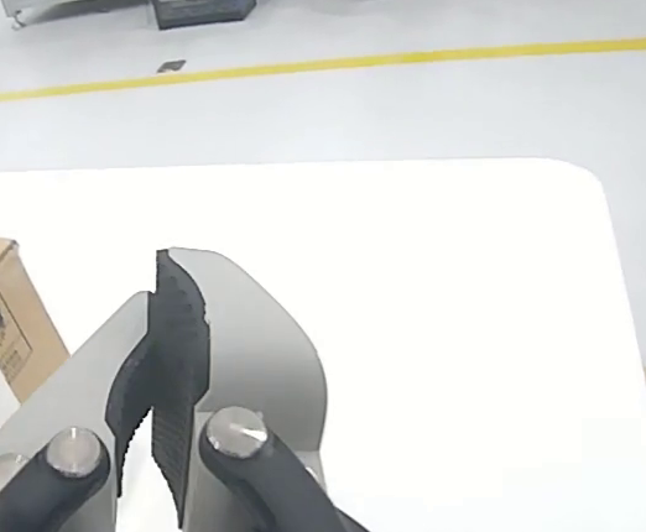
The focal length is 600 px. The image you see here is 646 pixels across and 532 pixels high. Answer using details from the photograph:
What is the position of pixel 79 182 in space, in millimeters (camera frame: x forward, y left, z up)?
(656, 284, 97)

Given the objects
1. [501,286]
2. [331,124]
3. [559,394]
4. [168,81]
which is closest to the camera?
[559,394]

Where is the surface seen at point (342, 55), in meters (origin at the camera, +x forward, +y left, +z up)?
(2.461, -0.053, 0.818)

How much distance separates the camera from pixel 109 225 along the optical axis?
0.583 m

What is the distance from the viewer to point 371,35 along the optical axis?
258.3 cm

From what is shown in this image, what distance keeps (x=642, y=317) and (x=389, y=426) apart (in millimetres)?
1090

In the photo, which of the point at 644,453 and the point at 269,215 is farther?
the point at 269,215

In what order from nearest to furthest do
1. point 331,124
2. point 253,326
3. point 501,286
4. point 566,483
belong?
point 253,326 < point 566,483 < point 501,286 < point 331,124

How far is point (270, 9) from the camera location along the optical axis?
3033 mm

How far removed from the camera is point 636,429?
373 millimetres

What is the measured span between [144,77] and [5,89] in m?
0.778

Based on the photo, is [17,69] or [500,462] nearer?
[500,462]

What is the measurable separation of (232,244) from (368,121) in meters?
1.560

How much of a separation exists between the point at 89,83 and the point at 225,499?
288.0 centimetres

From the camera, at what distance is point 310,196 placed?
587 millimetres

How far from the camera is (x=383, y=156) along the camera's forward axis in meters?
1.848

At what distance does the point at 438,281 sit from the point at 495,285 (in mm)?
39

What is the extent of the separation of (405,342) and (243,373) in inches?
13.65

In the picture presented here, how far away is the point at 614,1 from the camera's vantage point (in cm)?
255.1

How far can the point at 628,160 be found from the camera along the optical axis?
1.733 metres

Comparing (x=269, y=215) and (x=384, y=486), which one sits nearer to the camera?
(x=384, y=486)

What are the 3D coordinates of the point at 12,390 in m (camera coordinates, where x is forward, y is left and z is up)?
(0.288, 0.166, -0.068)

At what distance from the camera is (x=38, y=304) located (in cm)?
30.4
